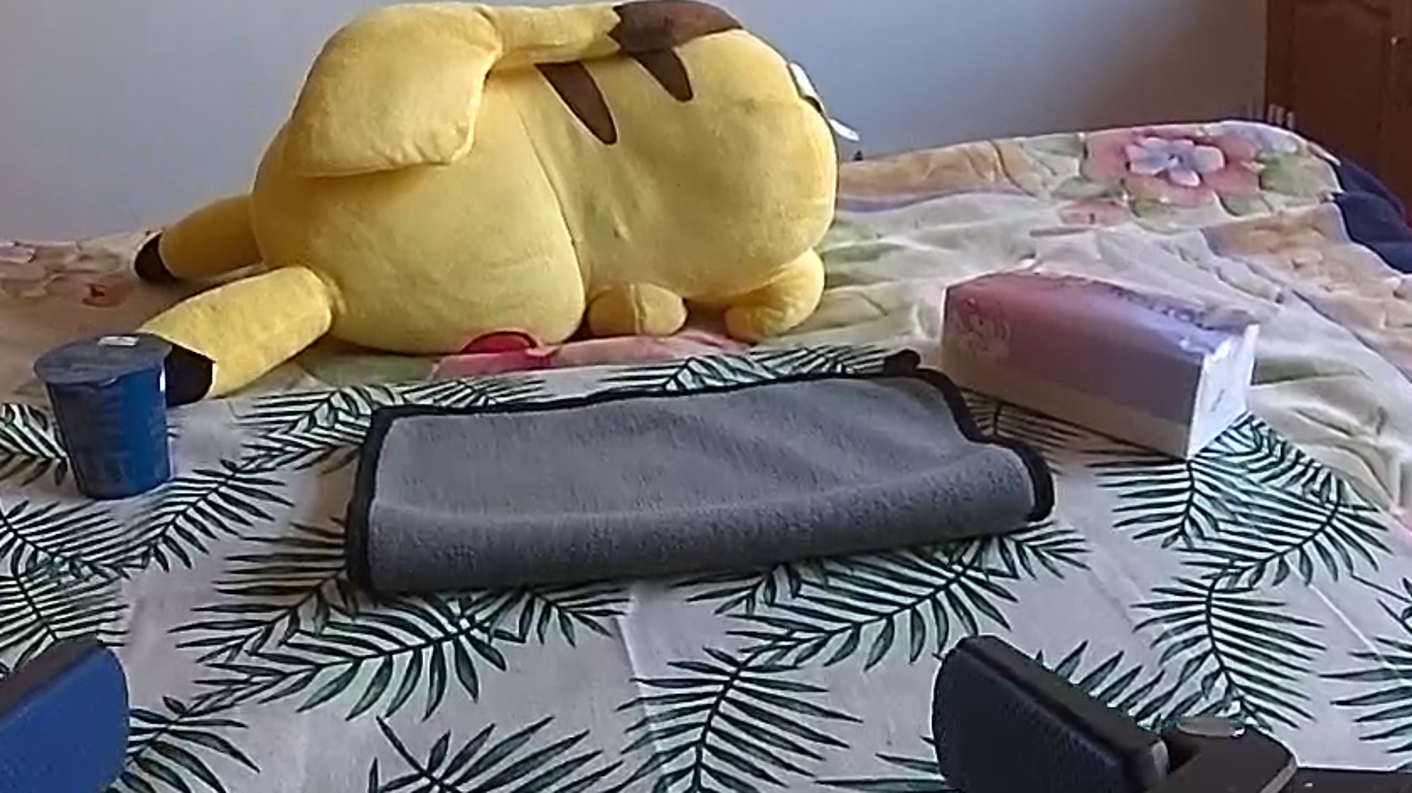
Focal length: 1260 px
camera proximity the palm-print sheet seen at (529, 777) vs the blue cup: the palm-print sheet
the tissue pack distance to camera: 57.3 centimeters
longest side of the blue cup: 7.9 centimeters
